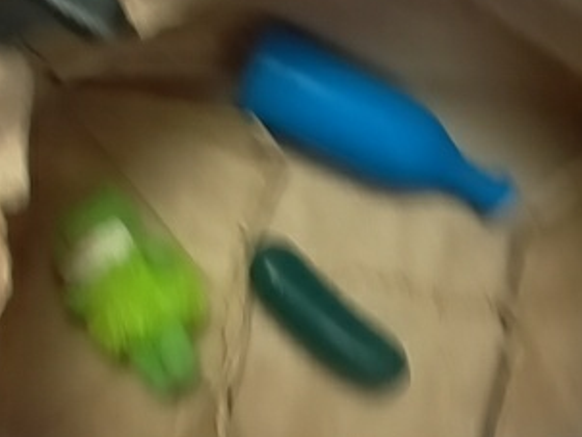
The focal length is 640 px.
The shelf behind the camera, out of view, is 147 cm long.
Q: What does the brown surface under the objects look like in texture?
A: Creased and wrinkled
Q: What's the depth to pixel (x=199, y=137)? Reply in plain English.
A: The range from the camera to pixel (x=199, y=137) is 260 millimeters.
Q: Tell me which of the lime-green plush toy at pixel (x=132, y=289) and pixel (x=145, y=129) is more distant from the lens. Reply in plain English.
A: Ranking the lime-green plush toy at pixel (x=132, y=289) and pixel (x=145, y=129) by depth, the farther comes out as pixel (x=145, y=129).
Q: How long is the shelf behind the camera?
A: 147 cm
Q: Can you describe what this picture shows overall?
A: The photo is a blurry view of a few objects lying on creased brown paper or cardboard. There is a blue bottle shape, a dark green rounded object like a pickle or cucumber, and a bright green soft-looking toy. Parts of other things show at the left and top edges.
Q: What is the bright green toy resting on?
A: The bright green toy is resting on a brown surface that looks like paper or cardboard.
Q: distance camera the plastic pickle at pixel (x=330, y=318)
Reply in plain English.
A: The distance from the camera to the plastic pickle at pixel (x=330, y=318) is 237 millimeters.
